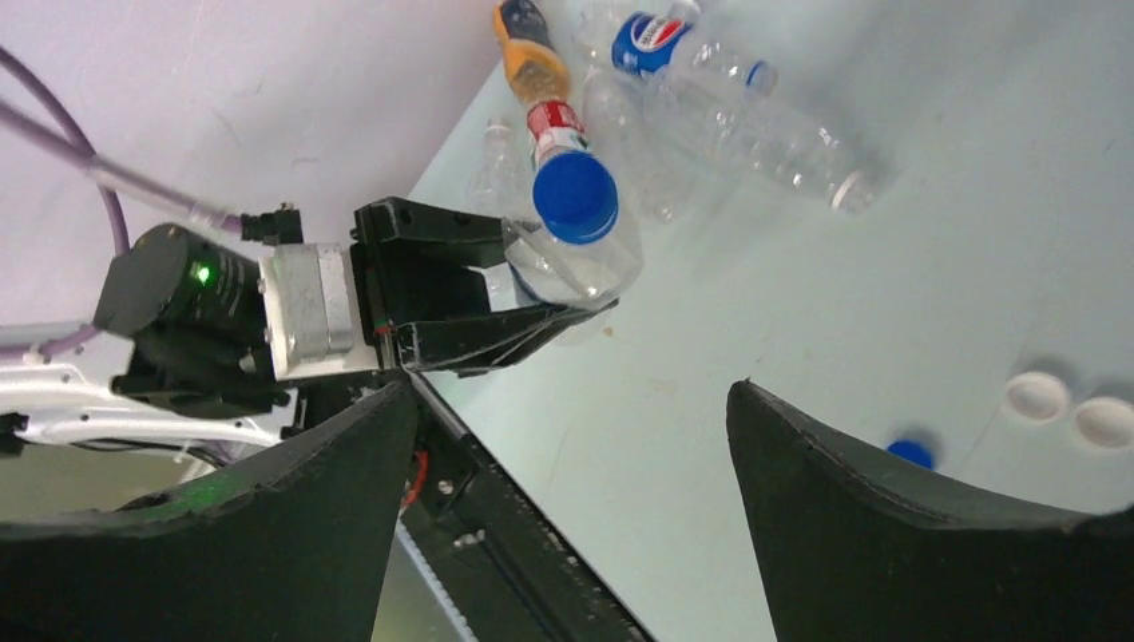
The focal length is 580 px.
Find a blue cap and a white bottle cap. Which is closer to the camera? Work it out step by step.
Blue cap: pixel (573, 190), depth ≈ 20.9 cm
White bottle cap: pixel (1103, 413), depth ≈ 33.5 cm
Compare the depths: 20.9 < 33.5
Answer: blue cap
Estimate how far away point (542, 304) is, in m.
0.30
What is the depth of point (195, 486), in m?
0.08
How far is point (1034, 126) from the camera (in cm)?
40.5
